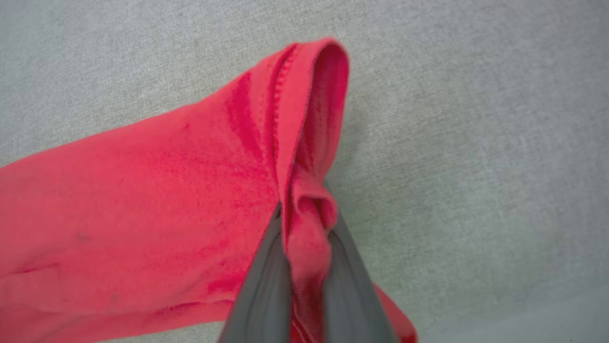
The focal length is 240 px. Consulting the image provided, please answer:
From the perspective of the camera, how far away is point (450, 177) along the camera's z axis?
0.123 meters

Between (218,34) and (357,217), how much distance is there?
0.150 metres

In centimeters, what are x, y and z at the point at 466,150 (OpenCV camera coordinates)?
(8.8, -1.0, 12.4)

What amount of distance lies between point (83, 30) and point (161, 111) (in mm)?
121

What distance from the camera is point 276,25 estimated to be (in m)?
0.152

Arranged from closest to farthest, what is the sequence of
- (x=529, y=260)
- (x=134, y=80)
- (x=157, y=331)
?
(x=529, y=260) < (x=157, y=331) < (x=134, y=80)

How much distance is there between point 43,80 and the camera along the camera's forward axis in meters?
0.178

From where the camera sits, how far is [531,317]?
0.108 m

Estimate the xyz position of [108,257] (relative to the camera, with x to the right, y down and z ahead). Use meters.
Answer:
(-0.113, 0.051, 0.131)

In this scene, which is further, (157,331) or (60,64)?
(60,64)

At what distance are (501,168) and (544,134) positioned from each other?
30 millimetres

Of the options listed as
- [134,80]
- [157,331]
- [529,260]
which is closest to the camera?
[529,260]

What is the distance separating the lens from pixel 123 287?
0.129 metres

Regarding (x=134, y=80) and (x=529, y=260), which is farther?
(x=134, y=80)

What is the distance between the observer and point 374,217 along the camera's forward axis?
126mm

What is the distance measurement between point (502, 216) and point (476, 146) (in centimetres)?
3.8

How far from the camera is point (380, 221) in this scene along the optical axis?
12.5cm

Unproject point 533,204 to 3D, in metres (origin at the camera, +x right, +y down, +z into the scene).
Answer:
(0.118, 0.018, 0.115)

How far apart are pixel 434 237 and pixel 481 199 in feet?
0.104

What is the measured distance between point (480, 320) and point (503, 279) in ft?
0.077

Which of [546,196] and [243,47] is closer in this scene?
[546,196]

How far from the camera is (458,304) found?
113 millimetres

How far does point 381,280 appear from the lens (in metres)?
0.121
